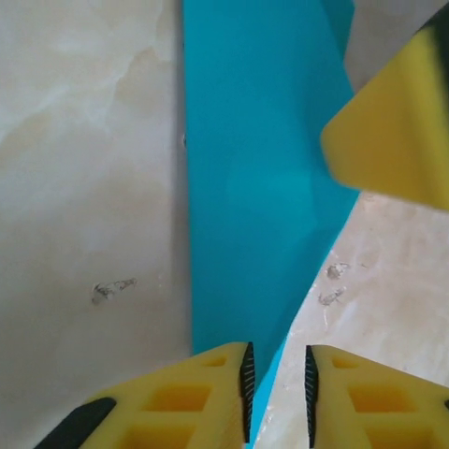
Needed: the hand-frame displacement taking the fingertips to the paper located at (267, 83). 0.5 cm left, 6.1 cm up and 6.9 cm forward.
Is the robot's tool lined up with the small scuff located at (103, 292), allowing 3 cm of error? Answer yes or no. No.
Does the TCP fall short of the small scuff located at (103, 292) after 3 cm along its heading? Answer yes or no. No.
